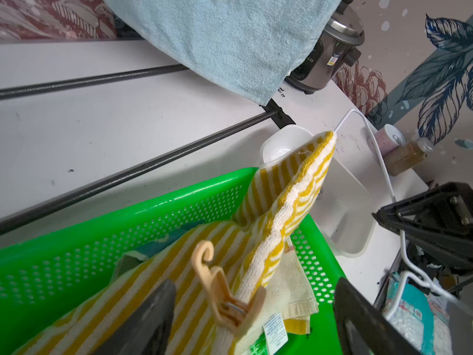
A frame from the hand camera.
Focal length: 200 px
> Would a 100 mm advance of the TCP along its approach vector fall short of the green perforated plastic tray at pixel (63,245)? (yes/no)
no
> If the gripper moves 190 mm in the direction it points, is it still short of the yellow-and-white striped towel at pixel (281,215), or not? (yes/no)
no
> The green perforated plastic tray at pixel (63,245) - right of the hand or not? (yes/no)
no
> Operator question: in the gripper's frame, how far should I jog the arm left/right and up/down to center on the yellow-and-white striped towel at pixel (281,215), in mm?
The gripper should go 24 mm right and 23 mm down.
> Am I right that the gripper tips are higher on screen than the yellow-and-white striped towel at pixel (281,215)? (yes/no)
No.
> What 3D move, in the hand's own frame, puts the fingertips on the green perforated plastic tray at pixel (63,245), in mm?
The TCP reaches the green perforated plastic tray at pixel (63,245) after a tool-frame translation of 165 mm left, 42 mm down and 65 mm forward.
